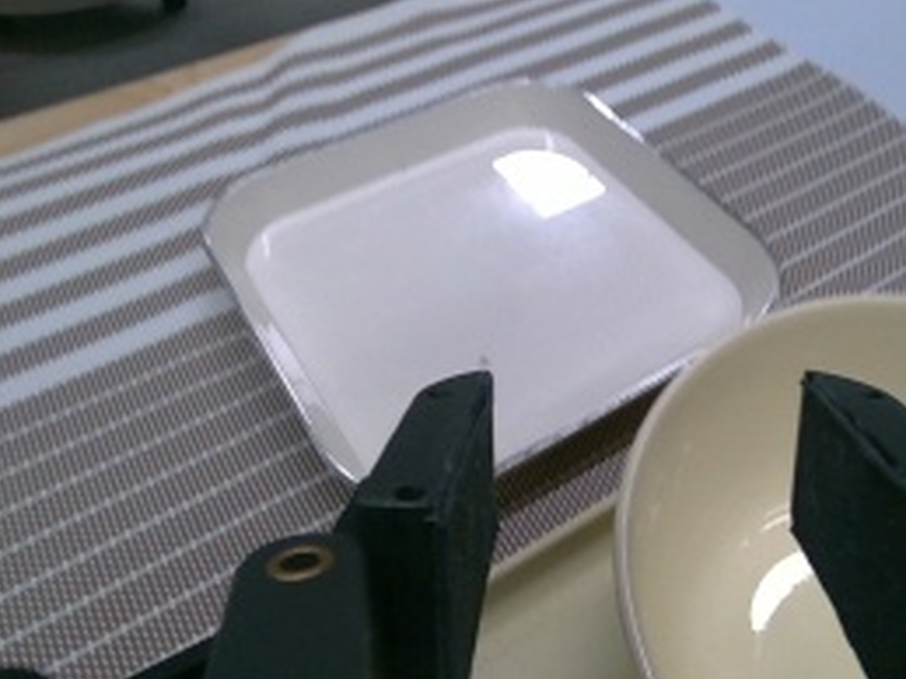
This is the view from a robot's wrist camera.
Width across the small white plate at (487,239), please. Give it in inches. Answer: 5.9 inches.
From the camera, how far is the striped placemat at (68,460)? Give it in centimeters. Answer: 21.4 centimeters.
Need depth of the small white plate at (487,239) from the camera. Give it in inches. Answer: 10.6 inches.
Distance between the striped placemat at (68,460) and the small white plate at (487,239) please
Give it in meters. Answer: 0.146 meters.
